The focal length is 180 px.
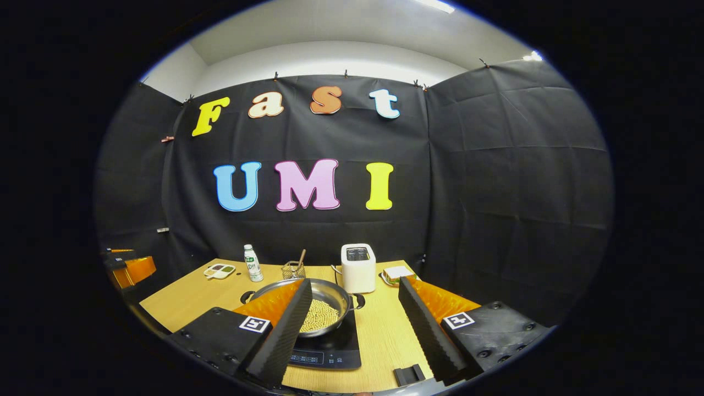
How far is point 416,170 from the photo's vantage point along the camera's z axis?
103.7cm

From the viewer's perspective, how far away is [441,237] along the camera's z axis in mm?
984

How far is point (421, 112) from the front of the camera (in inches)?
39.53

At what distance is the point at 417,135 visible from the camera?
101.6 cm

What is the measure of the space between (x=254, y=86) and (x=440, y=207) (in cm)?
157.4

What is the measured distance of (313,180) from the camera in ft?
3.16

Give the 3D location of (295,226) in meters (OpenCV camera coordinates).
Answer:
(-0.333, 0.156, 0.987)

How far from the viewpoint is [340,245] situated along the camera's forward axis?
102.8 cm

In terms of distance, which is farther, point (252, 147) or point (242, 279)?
point (252, 147)

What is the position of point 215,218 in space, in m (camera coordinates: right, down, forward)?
(-0.850, 0.112, 0.850)

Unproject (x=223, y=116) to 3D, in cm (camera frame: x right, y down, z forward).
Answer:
(-85.6, -64.7, 79.5)

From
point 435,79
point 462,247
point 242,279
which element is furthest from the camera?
point 435,79

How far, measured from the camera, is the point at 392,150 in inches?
39.45

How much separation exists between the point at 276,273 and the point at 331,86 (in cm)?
128.6

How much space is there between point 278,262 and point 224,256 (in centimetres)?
38.1

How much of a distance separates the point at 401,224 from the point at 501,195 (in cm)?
63.0

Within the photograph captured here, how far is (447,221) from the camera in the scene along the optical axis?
94.7 centimetres

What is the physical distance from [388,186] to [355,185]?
0.20 metres

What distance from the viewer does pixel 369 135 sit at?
974mm

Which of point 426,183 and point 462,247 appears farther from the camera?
point 426,183

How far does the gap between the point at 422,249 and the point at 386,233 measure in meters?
0.32

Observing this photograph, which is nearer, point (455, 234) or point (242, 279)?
point (242, 279)

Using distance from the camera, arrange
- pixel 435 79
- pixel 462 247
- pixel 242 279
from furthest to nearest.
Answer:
pixel 435 79 → pixel 462 247 → pixel 242 279
